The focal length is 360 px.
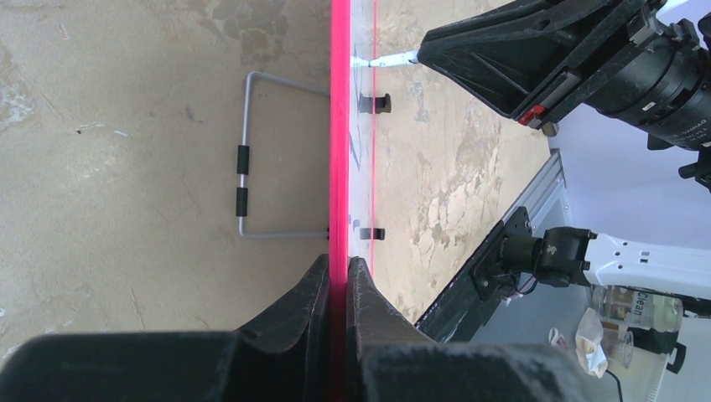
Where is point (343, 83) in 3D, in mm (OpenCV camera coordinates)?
(-6, -39, 115)

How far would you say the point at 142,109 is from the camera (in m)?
0.277

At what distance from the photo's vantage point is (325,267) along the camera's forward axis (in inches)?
4.90

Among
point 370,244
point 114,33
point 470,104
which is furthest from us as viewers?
point 470,104

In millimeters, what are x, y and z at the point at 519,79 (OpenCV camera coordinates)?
(106, -84, 241)

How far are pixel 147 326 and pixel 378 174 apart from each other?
0.927 feet

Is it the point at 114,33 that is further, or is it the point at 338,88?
the point at 114,33

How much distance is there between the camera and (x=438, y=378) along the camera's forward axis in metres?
0.031

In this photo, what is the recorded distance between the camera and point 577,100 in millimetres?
225

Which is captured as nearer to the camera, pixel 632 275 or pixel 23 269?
pixel 23 269

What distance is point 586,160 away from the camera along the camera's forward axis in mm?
752

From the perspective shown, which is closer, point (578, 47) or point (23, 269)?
point (578, 47)

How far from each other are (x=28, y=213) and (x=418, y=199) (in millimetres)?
397

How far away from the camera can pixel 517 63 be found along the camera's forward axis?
0.234 metres

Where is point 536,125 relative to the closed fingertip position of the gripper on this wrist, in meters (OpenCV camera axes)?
(0.130, -0.079, 0.101)

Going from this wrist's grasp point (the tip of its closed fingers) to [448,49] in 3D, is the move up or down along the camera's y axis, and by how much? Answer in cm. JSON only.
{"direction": "up", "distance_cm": 12.8}

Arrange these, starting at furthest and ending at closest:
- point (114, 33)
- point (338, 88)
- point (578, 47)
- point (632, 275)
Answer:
point (632, 275), point (114, 33), point (578, 47), point (338, 88)

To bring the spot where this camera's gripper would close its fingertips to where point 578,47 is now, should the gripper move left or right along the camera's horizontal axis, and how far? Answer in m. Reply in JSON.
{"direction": "right", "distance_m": 0.133}

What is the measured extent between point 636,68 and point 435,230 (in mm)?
338

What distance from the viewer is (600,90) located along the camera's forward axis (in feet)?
0.733

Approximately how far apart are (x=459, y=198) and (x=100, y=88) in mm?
461

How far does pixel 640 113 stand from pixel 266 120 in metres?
0.296

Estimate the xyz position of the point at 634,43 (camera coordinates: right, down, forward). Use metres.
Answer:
(0.142, -0.084, 0.185)

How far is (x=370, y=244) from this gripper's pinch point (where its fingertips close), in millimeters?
281

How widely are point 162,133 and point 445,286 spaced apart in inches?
16.83

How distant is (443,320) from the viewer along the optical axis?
539mm

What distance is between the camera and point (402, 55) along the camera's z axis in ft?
0.875
